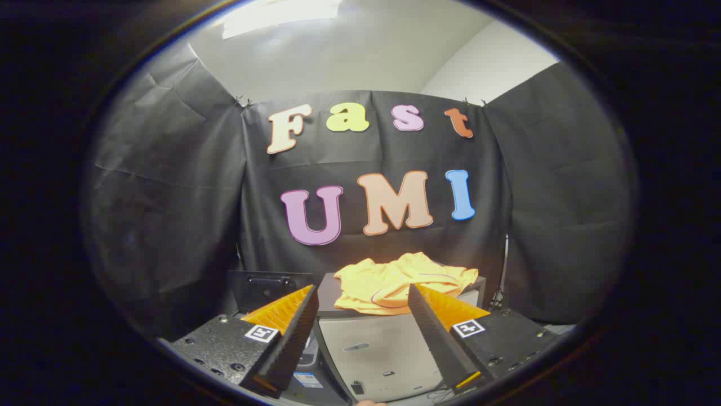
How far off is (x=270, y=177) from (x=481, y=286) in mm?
979

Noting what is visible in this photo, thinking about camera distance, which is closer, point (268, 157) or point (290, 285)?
point (290, 285)

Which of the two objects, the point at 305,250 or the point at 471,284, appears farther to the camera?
the point at 305,250

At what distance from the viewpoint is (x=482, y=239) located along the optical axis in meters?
0.859

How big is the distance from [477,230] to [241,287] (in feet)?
3.765

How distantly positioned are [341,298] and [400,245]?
0.545 meters

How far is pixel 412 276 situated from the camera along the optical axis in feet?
1.323

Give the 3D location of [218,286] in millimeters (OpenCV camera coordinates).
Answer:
(-654, 387, 558)

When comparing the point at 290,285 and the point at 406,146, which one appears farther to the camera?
the point at 406,146

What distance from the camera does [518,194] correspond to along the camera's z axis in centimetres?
82.5

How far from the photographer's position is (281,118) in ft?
2.762

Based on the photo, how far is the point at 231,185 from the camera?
2.376ft

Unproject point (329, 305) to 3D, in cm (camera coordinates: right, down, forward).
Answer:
(-7.3, 22.0, 32.3)

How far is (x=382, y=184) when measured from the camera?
83.0 cm

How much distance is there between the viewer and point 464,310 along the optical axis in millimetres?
85

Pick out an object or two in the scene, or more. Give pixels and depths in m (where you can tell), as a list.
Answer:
- grey box [377,343]: 0.297 m
- yellow clothes [403,282]

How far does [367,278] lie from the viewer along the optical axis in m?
0.430

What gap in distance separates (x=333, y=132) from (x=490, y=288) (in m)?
1.428
